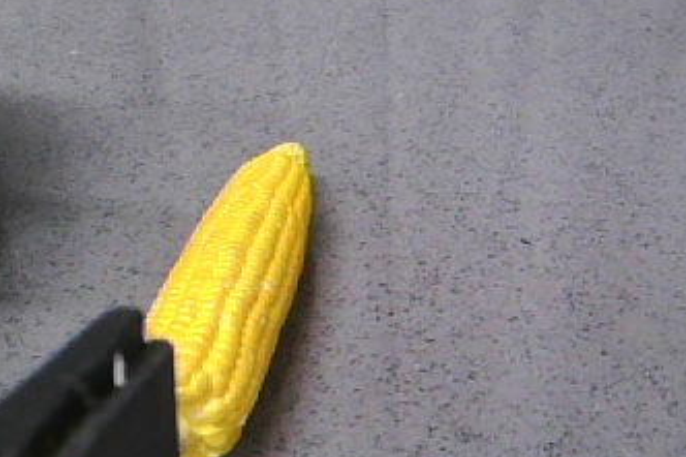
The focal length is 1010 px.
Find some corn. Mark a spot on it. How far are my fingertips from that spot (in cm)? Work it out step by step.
Where the fingertips would meet: pixel (441, 373), depth ~ 11.7 cm
Corn: pixel (222, 305), depth ~ 36.2 cm
Forward = object depth - fingertip depth = 36.2 - 11.7 = 24.5 cm
Right of the fingertips ~ -7.2 cm
Down from the fingertips ~ 4.3 cm
Total distance = sqrt(forward**2 + right**2 + down**2) = sqrt(24.5**2 + (-7.2)**2 + 4.3**2) = 25.9 cm
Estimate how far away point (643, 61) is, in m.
0.626
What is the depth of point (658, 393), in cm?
38.9
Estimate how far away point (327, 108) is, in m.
0.573
